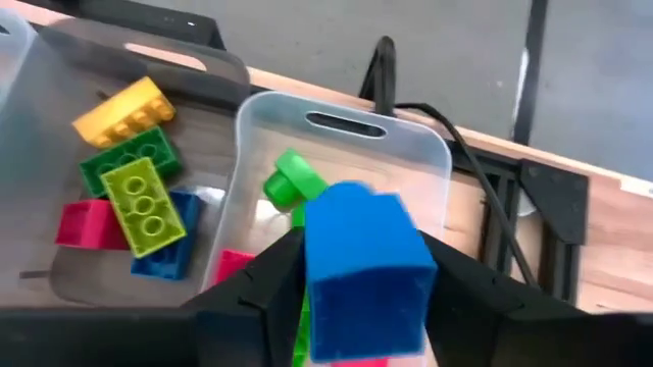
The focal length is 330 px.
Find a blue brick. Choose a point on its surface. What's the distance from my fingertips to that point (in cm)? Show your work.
Where the fingertips would meet: at (358, 241), depth: about 10.9 cm
Blue brick: at (362, 270), depth: about 7.8 cm
Ahead = object depth - fingertip depth = 7.8 - 10.9 = -3.1 cm
Right of the fingertips: about -0.2 cm
Down from the fingertips: about 0.2 cm
Distance = sqrt(ahead^2 + right^2 + down^2) = sqrt((-3.1)^2 + (-0.2)^2 + 0.2^2) = 3.1 cm
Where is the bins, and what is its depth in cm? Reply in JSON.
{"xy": [347, 143], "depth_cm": 27.1}
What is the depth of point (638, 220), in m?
0.30
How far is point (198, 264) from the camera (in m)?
0.26
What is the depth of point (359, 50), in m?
1.31
